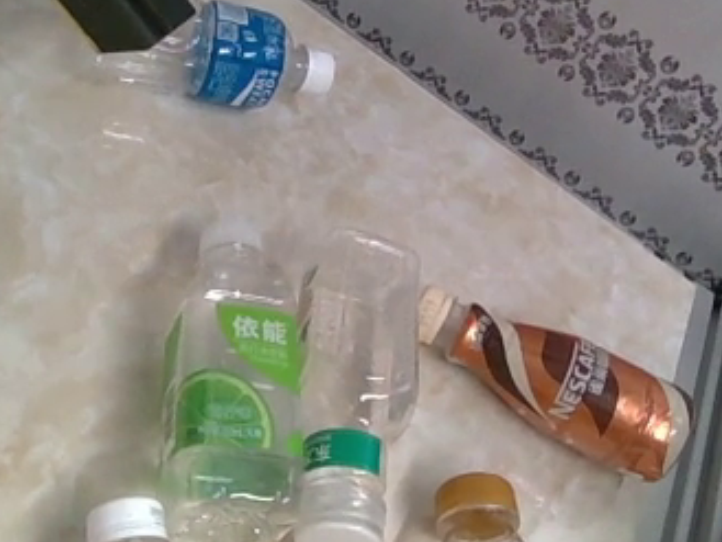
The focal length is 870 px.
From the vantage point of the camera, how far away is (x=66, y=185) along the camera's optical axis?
0.475 m

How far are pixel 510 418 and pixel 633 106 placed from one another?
0.311m

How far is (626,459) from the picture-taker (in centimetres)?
48.4

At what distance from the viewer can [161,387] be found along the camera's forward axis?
42.8 centimetres

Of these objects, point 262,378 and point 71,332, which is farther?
point 71,332

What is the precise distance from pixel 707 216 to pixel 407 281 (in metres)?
0.367

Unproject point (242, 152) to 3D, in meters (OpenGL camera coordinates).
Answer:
(-0.075, 0.076, -0.549)

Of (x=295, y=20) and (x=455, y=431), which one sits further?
(x=295, y=20)

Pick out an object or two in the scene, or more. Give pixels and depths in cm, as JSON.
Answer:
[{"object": "green-label bottle", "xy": [222, 402], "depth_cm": 37.2}]

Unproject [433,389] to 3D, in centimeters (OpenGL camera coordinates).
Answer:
(4.2, -6.7, -50.2)

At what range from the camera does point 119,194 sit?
1.601 feet

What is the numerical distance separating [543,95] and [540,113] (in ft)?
0.055

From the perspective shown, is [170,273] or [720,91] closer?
[170,273]

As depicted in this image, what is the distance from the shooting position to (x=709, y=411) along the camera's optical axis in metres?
0.593

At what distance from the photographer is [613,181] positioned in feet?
2.410

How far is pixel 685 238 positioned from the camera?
734 mm

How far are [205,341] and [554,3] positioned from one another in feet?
1.414

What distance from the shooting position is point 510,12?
0.689 meters
